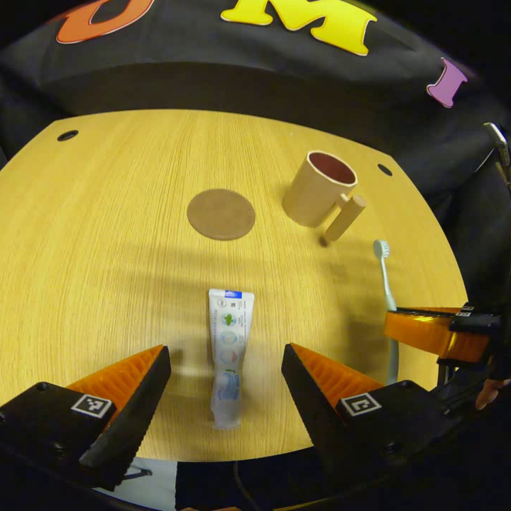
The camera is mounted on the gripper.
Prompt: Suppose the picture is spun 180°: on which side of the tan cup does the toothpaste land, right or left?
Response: right

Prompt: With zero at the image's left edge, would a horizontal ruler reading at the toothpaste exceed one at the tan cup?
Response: no

